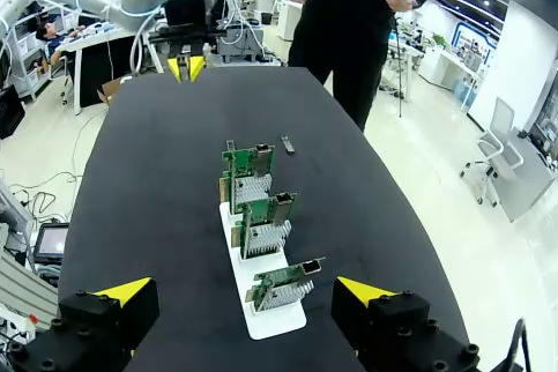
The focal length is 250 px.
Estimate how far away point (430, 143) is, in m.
1.984
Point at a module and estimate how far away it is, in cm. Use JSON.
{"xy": [247, 178], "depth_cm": 31.8}
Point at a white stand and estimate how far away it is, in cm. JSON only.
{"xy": [285, 319], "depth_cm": 30.1}
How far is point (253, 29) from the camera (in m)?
2.134
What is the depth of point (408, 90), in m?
2.473
